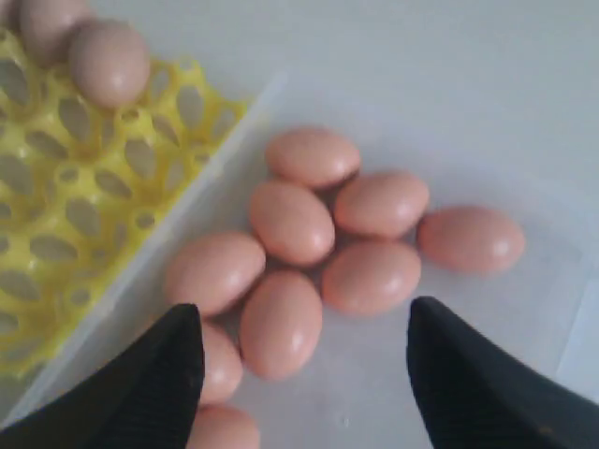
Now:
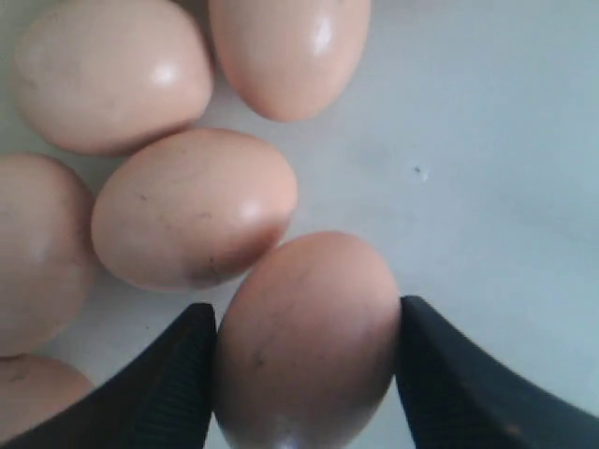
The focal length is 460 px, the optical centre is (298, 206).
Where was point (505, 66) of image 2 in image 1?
[393, 379]
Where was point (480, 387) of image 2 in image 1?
on the gripper
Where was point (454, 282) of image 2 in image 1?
out of view
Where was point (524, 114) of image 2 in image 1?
[401, 410]
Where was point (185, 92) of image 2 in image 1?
[226, 380]
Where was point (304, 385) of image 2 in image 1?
out of view
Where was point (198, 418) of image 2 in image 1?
on the gripper
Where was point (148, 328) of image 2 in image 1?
out of view
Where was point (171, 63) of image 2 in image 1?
[223, 364]
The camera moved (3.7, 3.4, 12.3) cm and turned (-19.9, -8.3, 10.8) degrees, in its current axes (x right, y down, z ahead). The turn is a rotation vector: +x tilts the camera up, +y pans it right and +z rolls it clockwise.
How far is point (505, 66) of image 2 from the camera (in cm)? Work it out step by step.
Match in image 1: (393, 379)
Lens distortion: small
With the camera's turn undone = (393, 379) rotated by (19.9, 8.3, -10.8) degrees = (473, 190)
Disparity in y = 190 - 66 = 124 px
Pixels from centre = 190 - 206 = -16 px
Depth = (focal length * move down - pixels from centre * move ahead) / disparity = (460 * 3.4 - (-16) * 12.3) / 124 = (1564 - (-196.8)) / 124 = 1760.8 / 124 = 14.2 cm
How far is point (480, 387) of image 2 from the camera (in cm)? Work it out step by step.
Match in image 1: it moves with the camera, so can't triangulate
Depth ≈ 7.6 cm
